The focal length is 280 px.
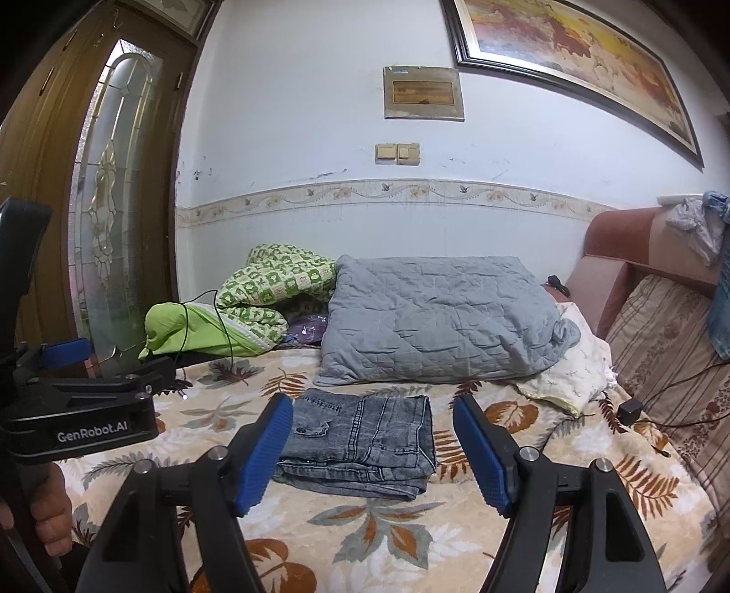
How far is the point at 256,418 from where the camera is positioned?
0.492 m

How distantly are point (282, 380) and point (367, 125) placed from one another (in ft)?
3.304

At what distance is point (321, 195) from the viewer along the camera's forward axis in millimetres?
1035

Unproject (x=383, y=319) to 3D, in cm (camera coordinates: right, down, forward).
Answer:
(3.3, -0.6, 68.5)

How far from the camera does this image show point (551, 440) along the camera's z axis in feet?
1.249

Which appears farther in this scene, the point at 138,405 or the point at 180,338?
the point at 180,338

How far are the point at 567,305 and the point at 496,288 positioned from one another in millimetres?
243

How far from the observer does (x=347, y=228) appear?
1.054m

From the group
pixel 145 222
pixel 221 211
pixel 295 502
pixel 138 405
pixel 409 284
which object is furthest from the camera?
pixel 221 211

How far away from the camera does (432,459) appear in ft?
1.127

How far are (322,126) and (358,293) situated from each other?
0.794m

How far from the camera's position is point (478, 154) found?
0.916 meters

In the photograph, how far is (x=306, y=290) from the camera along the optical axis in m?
0.819

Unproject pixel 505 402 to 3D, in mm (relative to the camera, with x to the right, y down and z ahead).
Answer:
(298, 178, 551)

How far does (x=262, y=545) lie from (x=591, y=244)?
1.355 m

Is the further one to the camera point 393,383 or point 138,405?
point 393,383

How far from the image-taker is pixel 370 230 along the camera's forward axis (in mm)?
1046

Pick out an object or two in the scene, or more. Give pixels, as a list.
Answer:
- sofa backrest (662, 347)
- charger (630, 411)
